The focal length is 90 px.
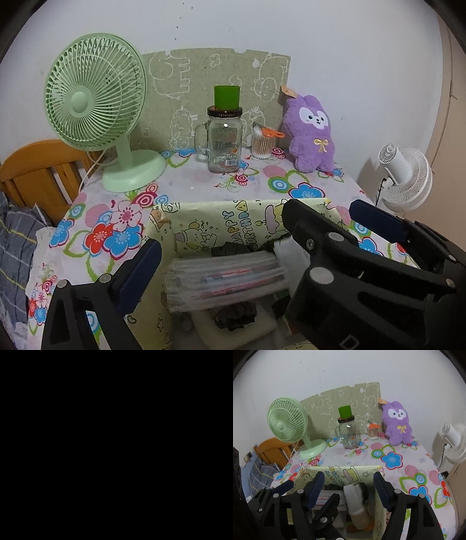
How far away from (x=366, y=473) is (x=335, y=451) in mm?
267

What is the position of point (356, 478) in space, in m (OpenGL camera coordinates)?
(0.015, -0.071, -0.184)

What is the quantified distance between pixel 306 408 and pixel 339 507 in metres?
0.525

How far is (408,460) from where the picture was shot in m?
0.271

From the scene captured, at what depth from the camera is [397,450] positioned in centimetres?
33.3

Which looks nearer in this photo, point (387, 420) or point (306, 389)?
point (387, 420)

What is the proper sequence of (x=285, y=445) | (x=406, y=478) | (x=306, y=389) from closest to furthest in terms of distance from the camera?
(x=406, y=478) < (x=306, y=389) < (x=285, y=445)

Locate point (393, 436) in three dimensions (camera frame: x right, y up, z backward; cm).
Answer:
(18.7, 3.8, -35.1)

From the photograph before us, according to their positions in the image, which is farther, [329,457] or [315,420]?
[315,420]

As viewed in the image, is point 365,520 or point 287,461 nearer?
point 365,520

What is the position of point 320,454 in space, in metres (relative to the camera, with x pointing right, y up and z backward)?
(-0.145, -0.045, -0.426)

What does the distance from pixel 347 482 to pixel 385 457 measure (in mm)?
187

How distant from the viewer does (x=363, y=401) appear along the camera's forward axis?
42.2 cm

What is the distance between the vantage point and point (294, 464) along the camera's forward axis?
15.49 inches

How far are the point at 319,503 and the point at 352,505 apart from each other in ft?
0.207

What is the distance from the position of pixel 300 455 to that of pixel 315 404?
295 millimetres

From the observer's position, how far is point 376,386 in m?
0.368

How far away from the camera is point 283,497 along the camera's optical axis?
58 millimetres

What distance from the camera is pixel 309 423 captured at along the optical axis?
0.518 meters

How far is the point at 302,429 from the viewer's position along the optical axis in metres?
0.327

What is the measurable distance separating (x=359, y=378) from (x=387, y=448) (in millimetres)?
361

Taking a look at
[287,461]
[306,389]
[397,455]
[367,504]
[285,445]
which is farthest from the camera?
[287,461]

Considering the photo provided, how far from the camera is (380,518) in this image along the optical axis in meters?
0.089
